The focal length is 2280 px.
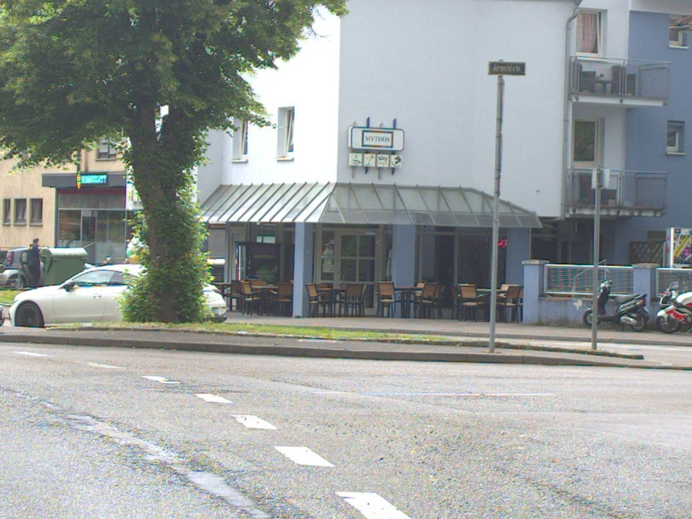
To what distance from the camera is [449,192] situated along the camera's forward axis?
2267 inches

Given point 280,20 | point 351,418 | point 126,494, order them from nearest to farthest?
point 126,494
point 351,418
point 280,20

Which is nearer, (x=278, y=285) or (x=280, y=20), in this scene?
(x=280, y=20)

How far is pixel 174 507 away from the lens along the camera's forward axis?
42.0ft

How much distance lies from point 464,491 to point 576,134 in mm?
44789

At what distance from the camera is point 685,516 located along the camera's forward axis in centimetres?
1344

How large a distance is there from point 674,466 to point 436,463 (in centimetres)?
186

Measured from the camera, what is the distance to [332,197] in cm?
5738

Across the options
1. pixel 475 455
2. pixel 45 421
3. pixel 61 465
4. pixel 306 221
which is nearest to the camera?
pixel 61 465

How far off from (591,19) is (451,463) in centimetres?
4337

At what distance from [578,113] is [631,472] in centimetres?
4297

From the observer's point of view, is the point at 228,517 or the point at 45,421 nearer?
the point at 228,517

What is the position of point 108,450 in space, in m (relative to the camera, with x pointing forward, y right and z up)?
(16.22, -1.70, -1.35)

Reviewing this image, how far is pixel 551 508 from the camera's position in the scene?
13524 millimetres

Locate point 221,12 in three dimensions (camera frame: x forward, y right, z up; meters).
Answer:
(36.99, -2.03, 3.99)

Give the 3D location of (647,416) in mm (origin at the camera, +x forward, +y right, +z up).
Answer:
(22049, 2907, -1514)

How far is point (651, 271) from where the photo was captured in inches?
2388

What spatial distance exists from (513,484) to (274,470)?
5.24 ft

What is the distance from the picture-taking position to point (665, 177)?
6091 centimetres

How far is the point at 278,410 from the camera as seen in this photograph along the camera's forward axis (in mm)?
20801

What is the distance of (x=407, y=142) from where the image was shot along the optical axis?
5683cm

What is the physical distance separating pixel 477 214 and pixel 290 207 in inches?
212
